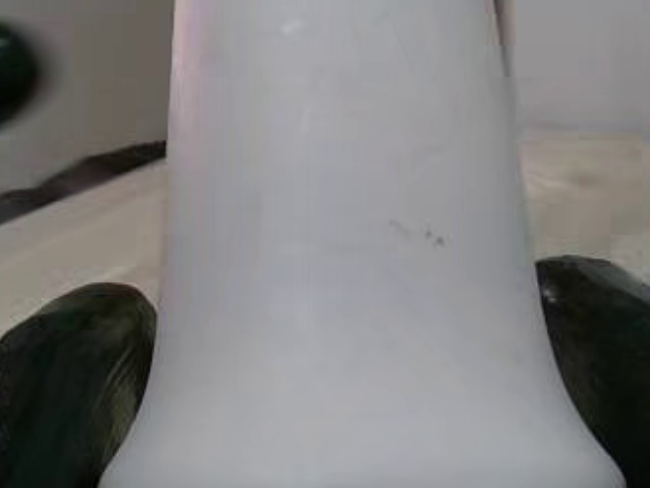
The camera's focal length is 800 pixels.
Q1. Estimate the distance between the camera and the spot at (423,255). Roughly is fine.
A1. 7 cm

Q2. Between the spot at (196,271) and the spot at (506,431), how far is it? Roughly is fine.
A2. 3 cm

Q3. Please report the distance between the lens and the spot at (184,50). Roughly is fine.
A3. 8 cm

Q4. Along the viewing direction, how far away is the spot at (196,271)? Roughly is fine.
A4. 7 cm

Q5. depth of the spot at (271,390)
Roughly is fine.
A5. 6 cm

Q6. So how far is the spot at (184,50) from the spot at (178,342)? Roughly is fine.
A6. 3 cm

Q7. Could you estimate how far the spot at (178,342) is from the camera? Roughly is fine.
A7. 7 cm

